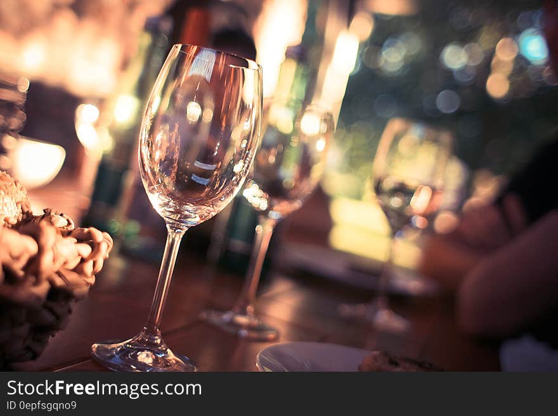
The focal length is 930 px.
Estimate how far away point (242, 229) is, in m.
0.98
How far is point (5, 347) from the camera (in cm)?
52.6
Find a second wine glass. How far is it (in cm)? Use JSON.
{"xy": [277, 197], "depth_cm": 80.2}
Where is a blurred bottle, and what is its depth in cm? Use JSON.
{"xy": [240, 210], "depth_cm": 98.4}
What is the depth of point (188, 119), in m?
0.60
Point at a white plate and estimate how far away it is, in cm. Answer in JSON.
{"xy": [309, 358], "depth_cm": 66.9}
